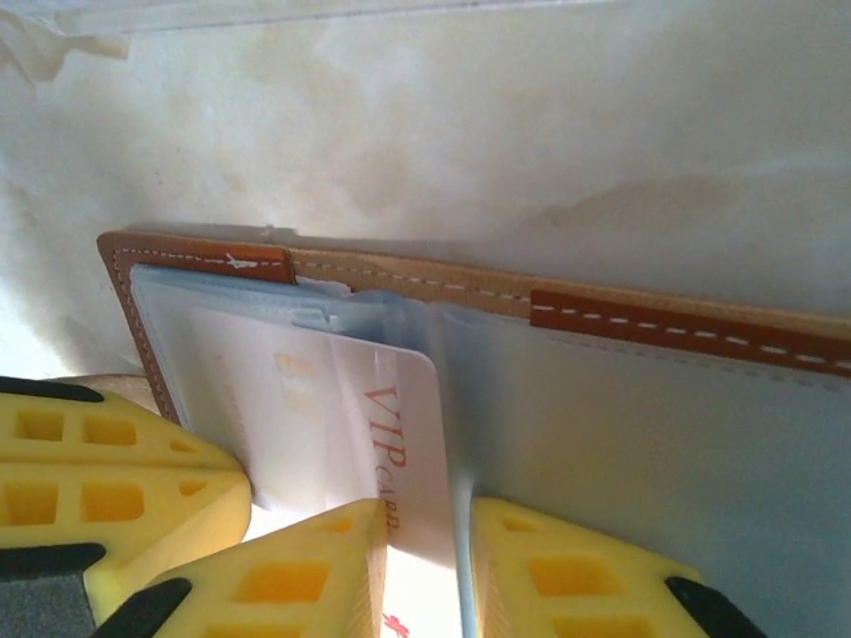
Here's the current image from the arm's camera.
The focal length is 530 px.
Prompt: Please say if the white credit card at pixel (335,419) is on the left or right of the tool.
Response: Pretty sure it's left.

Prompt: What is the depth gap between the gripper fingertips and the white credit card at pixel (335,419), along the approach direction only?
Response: Roughly 0.6 centimetres ahead of the tips.

